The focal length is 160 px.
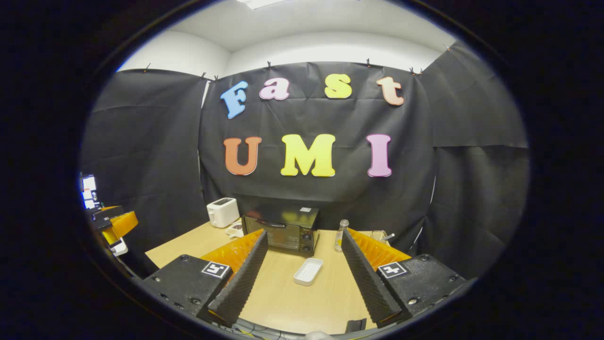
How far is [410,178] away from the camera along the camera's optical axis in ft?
2.715

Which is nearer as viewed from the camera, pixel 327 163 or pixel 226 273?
pixel 226 273

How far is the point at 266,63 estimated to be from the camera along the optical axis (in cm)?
94.6

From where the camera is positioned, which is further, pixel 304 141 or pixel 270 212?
pixel 304 141

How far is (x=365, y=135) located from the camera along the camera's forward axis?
0.879m

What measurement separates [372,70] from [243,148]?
1.212 meters

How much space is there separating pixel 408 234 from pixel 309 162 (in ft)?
3.182

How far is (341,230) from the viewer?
62.5 centimetres

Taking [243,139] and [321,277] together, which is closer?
[321,277]

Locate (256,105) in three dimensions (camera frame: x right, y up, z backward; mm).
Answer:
(-343, 578, -979)

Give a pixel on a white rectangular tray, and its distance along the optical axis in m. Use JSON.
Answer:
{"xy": [308, 271], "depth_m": 0.476}

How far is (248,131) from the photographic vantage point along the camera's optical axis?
3.298 ft

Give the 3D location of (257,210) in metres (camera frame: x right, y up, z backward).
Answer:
(-0.227, -0.204, -0.716)

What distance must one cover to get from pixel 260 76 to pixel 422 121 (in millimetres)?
1300

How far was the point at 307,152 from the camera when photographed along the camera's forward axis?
0.967m

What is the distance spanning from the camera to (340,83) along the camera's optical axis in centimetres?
87.3

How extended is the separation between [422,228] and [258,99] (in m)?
1.669

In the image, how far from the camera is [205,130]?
1006mm
